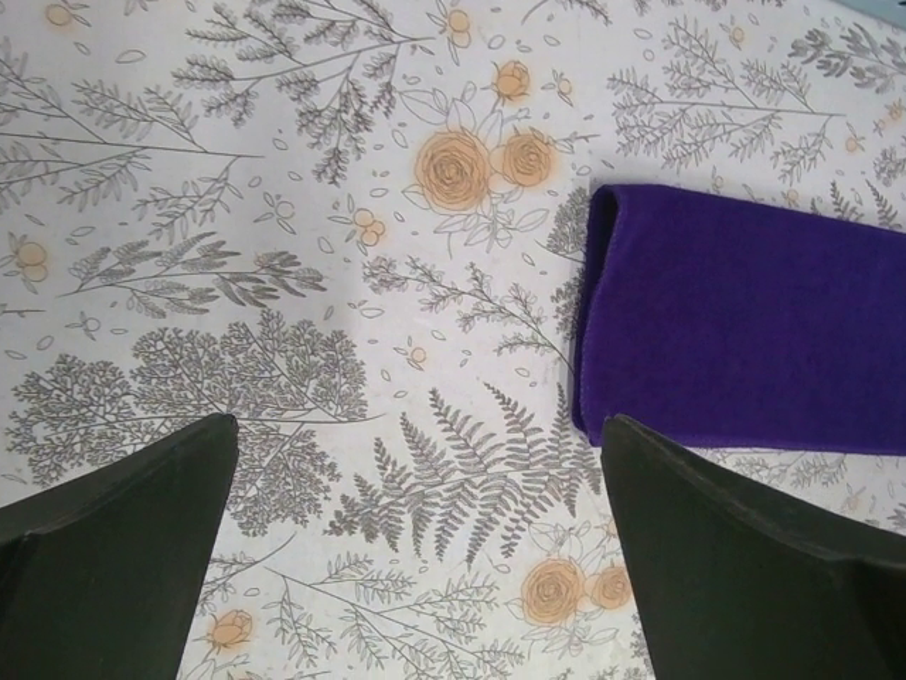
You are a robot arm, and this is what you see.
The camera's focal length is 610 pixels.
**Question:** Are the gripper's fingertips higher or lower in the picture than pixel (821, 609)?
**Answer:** Higher

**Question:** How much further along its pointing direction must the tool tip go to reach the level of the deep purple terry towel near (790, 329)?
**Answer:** About 6.5 inches

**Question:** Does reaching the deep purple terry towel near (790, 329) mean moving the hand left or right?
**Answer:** Right

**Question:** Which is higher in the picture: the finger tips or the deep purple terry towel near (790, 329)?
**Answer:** The deep purple terry towel near (790, 329)

